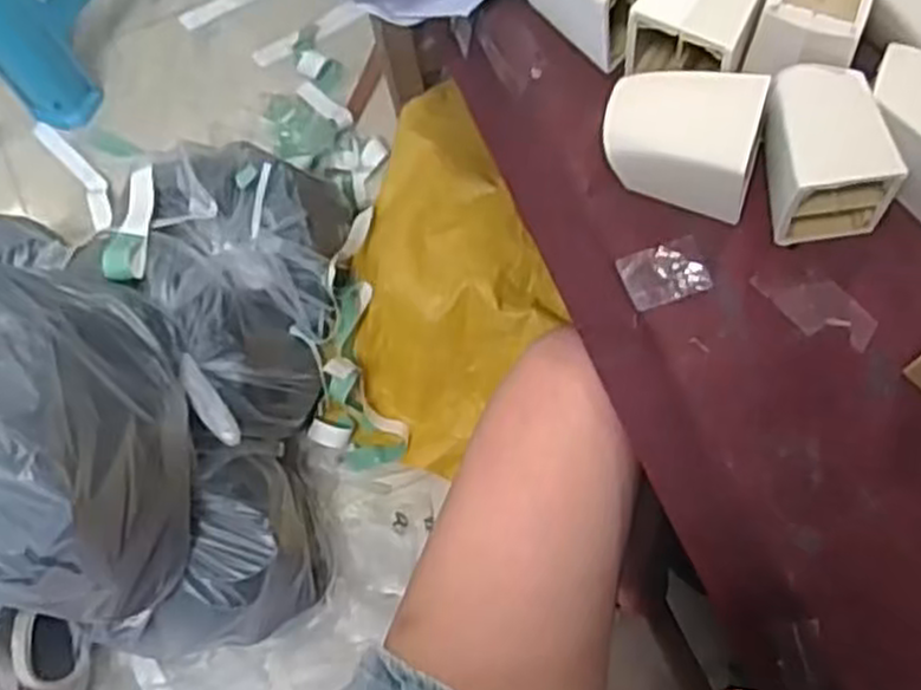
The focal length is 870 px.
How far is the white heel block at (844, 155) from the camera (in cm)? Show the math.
Endpoints: (824, 65), (824, 241)
Real size ≈ 9.3 cm
Size in pixels = 241 - 65 = 176 px
Distance from the camera = focal length × real size / size in pixels = 870 × 9.3 / 176 = 46.0 cm
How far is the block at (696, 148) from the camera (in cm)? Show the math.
Endpoints: (602, 147), (756, 147)
Real size ≈ 8.2 cm
Size in pixels = 756 - 602 = 154 px
Distance from the camera = focal length × real size / size in pixels = 870 × 8.2 / 154 = 46.3 cm
